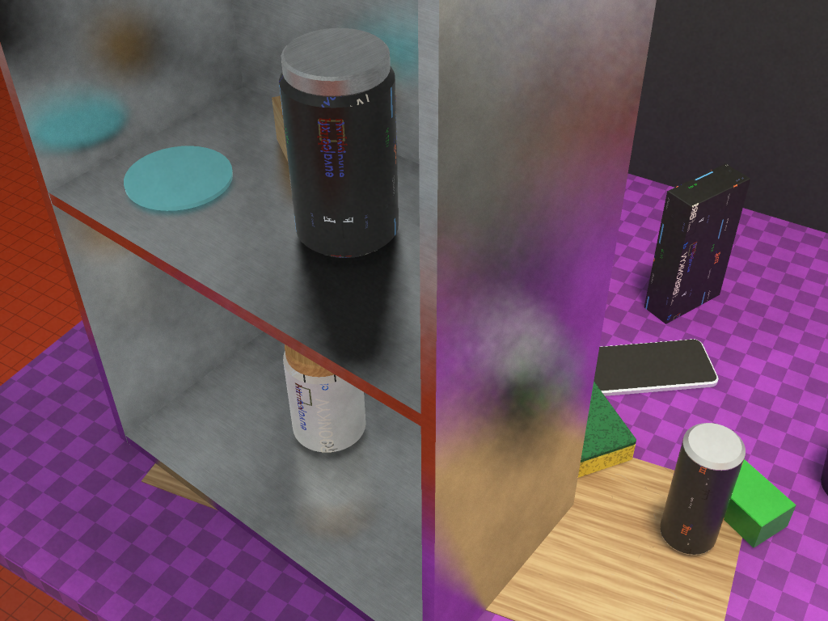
[request] What's the depth of the spot at (x=416, y=569) in this frame in cm?
[reply] 89.5
[request] Compute the depth of the coaster @ (x=178, y=178) in camera coordinates. [cm]
[reply] 81.8
[request] I'd like the distance from the camera to the phone @ (x=653, y=367). [cm]
[reply] 109.1
[request] So how far away from us is the jar @ (x=341, y=141) in this picture in cm?
[reply] 66.7
[request] When you look at this picture and think about how far things are from the camera, which would you say is nearer, the spot at (x=170, y=390) or the spot at (x=488, y=539)?
[reply] spot at (x=488, y=539)
[request] How far away from the viewer does the can @ (x=701, y=487) sit in cm?
[reply] 84.9
[request] Compute the norm of the vector from the phone @ (x=653, y=367) to the can @ (x=701, y=487). [cm]
[reply] 25.9
